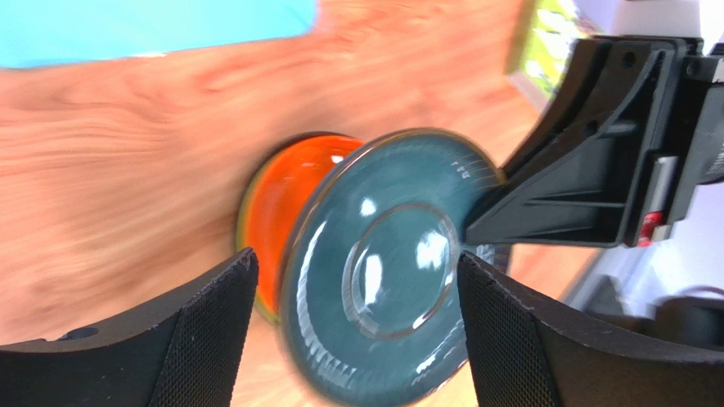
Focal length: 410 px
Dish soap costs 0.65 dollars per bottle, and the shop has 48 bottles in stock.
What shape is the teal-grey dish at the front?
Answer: It is round, though it looks oval from this angle.
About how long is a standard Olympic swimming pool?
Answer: 50 metres
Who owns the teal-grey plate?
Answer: Can't tell from the photo.
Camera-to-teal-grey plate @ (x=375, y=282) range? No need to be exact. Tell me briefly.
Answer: Maybe 20 centimetres.
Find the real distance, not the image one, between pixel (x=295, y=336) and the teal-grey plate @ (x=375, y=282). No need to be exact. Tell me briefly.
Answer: Roughly 5 centimetres.
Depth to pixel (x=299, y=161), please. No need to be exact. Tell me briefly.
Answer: 29 centimetres, roughly.
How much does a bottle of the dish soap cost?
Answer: A bottle of the dish soap costs 0.65 dollars.
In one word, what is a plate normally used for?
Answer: Eating
